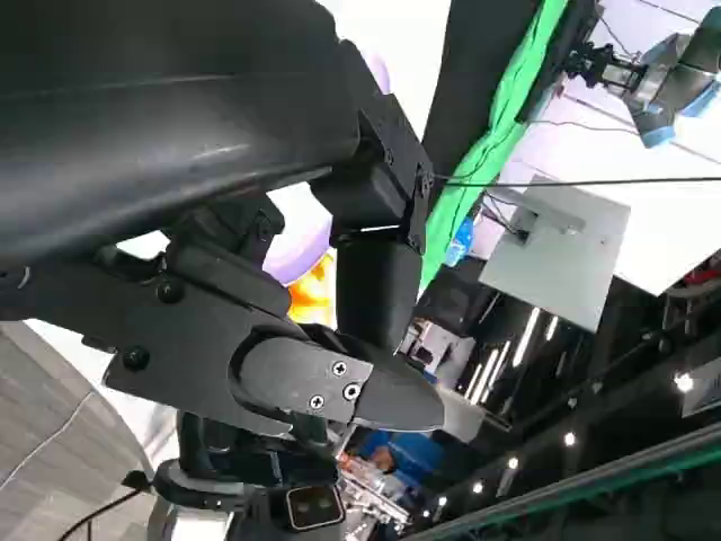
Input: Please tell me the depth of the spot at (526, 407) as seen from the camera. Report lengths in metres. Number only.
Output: 4.29
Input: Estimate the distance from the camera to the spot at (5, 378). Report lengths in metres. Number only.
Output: 1.04
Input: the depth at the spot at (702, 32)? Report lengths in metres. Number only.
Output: 0.79
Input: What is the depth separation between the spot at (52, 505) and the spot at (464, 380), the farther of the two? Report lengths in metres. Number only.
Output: 3.34
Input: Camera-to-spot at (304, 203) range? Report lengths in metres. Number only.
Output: 0.40
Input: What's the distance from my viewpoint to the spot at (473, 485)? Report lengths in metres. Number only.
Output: 4.18
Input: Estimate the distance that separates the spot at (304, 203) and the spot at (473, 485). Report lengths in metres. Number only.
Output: 4.45
